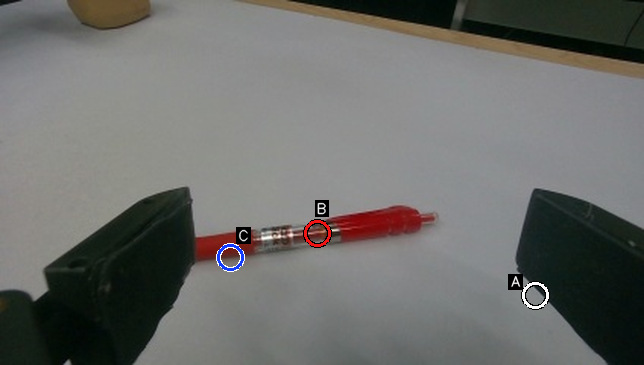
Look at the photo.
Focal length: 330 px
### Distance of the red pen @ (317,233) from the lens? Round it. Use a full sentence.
As far as I can tell, the red pen @ (317,233) is 17 cm from the camera.

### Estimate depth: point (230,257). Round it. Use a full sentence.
Point (230,257) lies at roughly 17 cm from the camera.

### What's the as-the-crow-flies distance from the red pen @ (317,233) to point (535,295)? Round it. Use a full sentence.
The red pen @ (317,233) and point (535,295) sit about 10 cm from each other.

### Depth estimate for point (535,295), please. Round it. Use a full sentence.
The distance from the camera to point (535,295) comes out to 15 cm.

